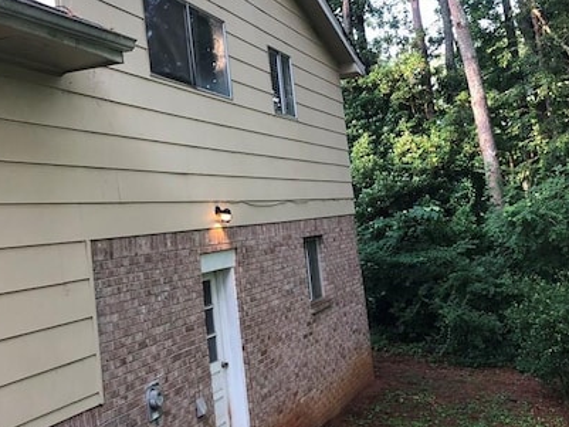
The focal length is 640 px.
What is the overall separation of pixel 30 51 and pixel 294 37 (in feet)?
18.9

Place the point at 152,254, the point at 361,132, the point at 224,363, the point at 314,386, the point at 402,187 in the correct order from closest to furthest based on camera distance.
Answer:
the point at 152,254, the point at 224,363, the point at 314,386, the point at 402,187, the point at 361,132

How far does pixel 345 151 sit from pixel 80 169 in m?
6.84

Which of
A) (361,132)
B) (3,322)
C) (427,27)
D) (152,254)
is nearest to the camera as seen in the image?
(3,322)

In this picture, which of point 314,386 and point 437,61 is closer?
point 314,386

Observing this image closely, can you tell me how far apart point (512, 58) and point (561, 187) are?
752 cm

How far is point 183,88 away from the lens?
6.07 meters

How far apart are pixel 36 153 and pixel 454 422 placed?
273 inches

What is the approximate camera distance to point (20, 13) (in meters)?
3.49

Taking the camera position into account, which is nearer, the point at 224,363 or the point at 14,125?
the point at 14,125

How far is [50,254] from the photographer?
418cm

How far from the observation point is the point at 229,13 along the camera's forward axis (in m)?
7.24

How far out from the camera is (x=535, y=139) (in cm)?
1652

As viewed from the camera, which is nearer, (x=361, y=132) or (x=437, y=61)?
(x=361, y=132)

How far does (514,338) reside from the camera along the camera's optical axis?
10.2 metres

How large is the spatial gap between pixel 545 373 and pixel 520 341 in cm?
59

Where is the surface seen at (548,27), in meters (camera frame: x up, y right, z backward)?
(5.08, 7.21, -17.09)

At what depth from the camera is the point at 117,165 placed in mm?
4958

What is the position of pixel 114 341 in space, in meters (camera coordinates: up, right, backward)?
(-0.93, -1.24, -4.74)

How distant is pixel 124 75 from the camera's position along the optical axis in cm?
517

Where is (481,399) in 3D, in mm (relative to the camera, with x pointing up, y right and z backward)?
(-2892, 3078, -10020)

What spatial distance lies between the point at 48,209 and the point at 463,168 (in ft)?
46.7

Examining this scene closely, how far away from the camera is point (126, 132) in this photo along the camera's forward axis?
513 centimetres
